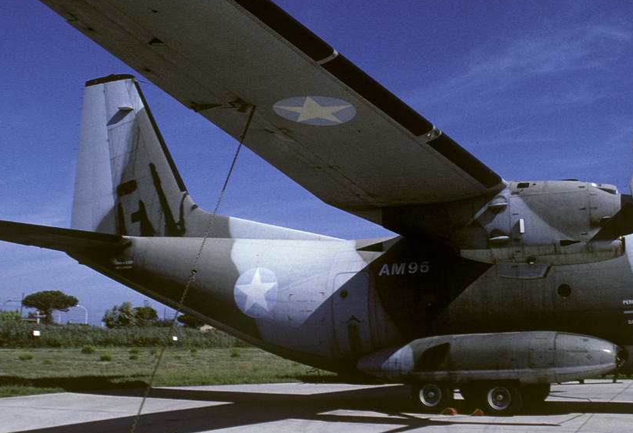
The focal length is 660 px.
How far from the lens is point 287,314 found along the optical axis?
46.4ft

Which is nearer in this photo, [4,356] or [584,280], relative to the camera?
[584,280]

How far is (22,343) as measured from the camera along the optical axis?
4936cm

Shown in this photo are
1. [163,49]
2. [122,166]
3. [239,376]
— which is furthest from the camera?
[239,376]

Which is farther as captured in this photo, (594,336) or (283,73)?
(594,336)

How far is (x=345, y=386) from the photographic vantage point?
65.7ft

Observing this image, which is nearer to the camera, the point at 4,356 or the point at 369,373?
the point at 369,373

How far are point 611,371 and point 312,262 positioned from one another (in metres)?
6.41

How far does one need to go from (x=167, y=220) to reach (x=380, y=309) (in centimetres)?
577

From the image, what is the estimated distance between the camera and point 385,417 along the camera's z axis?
12099 mm

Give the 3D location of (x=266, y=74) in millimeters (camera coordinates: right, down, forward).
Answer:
(-651, -1910, 8886)

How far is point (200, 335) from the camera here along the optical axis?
64279mm

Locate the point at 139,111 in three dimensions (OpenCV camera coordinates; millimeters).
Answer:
(-4302, -2588, 16680)

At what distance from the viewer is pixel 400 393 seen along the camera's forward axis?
56.4 ft

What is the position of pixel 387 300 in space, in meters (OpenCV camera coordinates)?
(1.42, 1.68, 13.09)

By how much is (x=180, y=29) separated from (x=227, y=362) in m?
24.7

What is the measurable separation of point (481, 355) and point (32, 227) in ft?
27.1

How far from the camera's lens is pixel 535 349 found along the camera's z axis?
11214mm

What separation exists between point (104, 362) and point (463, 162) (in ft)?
73.4

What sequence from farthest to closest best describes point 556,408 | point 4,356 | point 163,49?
point 4,356 > point 556,408 > point 163,49

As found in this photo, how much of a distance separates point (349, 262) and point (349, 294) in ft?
2.47

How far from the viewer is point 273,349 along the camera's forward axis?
48.5 feet

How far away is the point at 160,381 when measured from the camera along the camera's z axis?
20.0 meters
